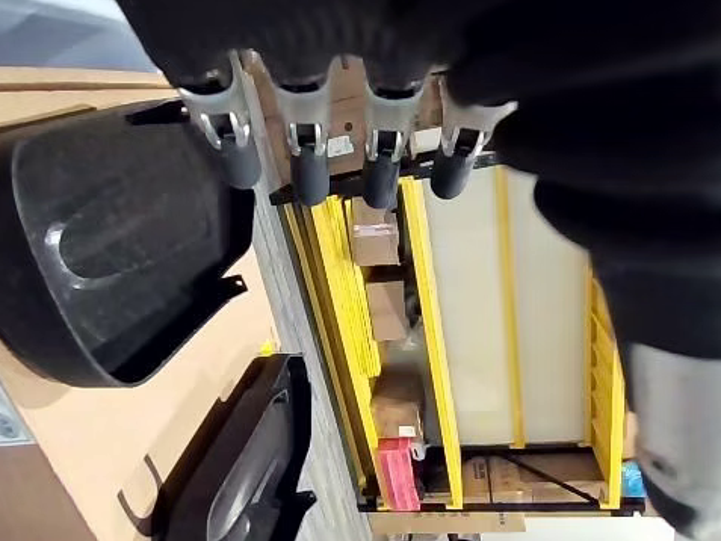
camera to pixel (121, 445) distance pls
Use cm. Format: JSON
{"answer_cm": 26.8}

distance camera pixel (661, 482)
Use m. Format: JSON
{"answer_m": 0.106}

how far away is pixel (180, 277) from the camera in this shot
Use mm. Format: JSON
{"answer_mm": 329}

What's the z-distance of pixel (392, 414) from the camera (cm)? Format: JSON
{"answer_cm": 209.3}

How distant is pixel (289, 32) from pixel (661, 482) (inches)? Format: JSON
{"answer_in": 4.8}

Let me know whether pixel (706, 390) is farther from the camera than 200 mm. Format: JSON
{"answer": false}

